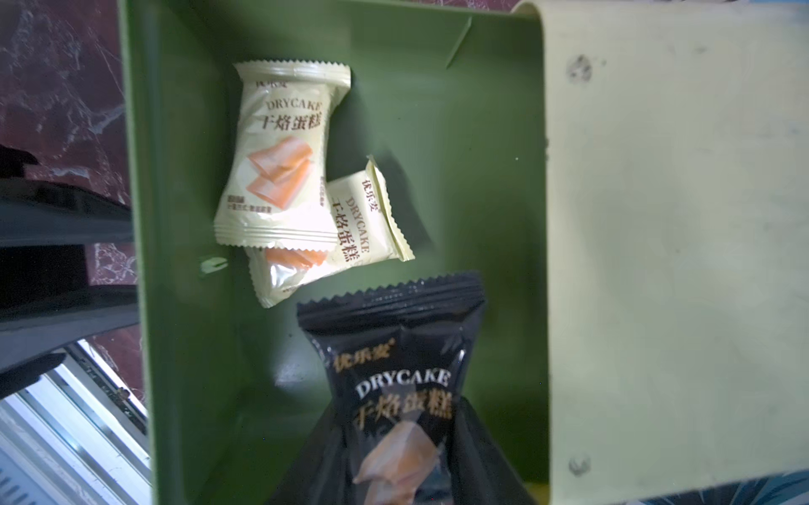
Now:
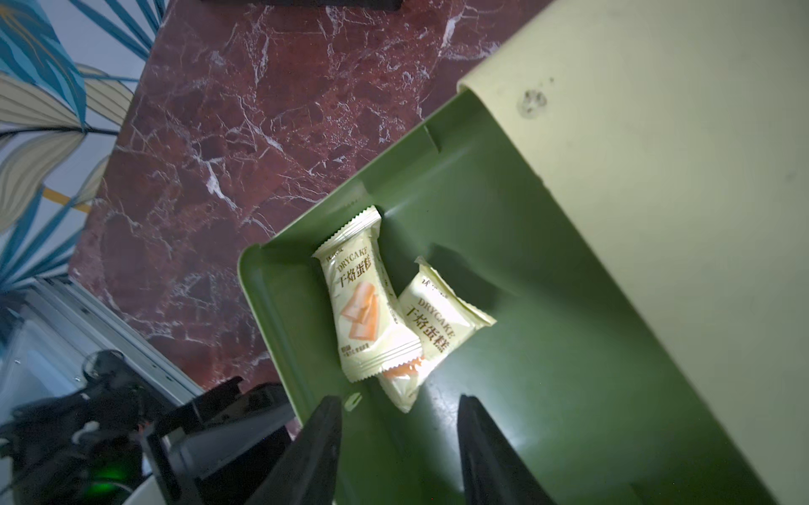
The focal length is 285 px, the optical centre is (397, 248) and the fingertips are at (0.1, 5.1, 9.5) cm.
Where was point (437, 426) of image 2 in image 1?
[295, 334]
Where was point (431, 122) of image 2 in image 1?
[477, 19]
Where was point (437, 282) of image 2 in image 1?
[377, 192]
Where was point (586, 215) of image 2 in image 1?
[560, 196]
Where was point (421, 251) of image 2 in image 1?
[374, 151]
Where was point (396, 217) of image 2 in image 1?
[365, 97]
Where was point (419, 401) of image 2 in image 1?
[290, 301]
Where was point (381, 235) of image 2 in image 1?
[341, 104]
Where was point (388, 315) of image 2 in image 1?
[314, 190]
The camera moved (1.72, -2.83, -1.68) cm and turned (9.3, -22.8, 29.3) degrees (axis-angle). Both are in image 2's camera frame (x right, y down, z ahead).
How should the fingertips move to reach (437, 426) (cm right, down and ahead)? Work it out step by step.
Match in image 1: (295, 334)
Lens distortion: small, but non-square pixels can throw off triangulation
Depth by eye ≈ 17.6 cm
Right of the camera ≈ 2.5 cm
Down from the camera ≈ 10.3 cm
Offset = (right, down, depth) − fingertips = (2.5, 10.3, 17.6) − (0.1, 5.1, 9.5) = (2.4, 5.2, 8.1) cm
Between the fingers? no
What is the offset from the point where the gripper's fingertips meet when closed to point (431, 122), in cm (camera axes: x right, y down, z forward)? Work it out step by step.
Match in image 1: (477, 19)
Lens distortion: small
Corrected for the turn = (477, 19) rotated by (-9.3, 22.8, -29.3) degrees = (474, 29)
Disparity in y = 29 − 122 = -93 px
Pixels from centre = 29 − 248 = -219 px
Depth = (focal length × move down − pixels from centre × move ahead) / disparity = (285 × (-2.83) − (-219) × (-1.68)) / (-93) = (-806.55 − 367.92) / (-93) = -1174.47 / (-93) = 12.6 cm
Right of the camera ≈ 1.5 cm
Down from the camera ≈ -5.2 cm
Offset = (right, down, depth) − fingertips = (1.5, -5.2, 12.6) − (0.1, 5.1, 9.5) = (1.4, -10.3, 3.1) cm
Between the fingers? no
